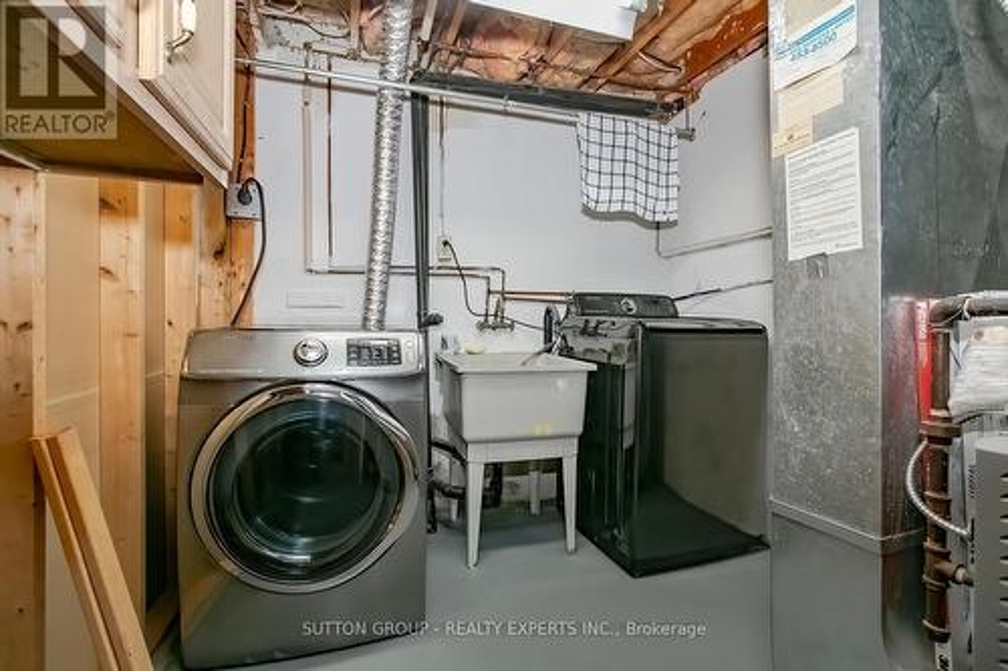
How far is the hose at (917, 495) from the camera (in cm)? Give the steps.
Endpoints: (919, 442), (967, 539)
Real span ≈ 21.2 cm
Apparent span = √((967 − 919)² + (539 − 442)²) = 108 px
Focal length ≈ 500 px
Distance from the camera = focal length × real span ÷ apparent span = 500 × 21.2 ÷ 108 = 98.1 cm
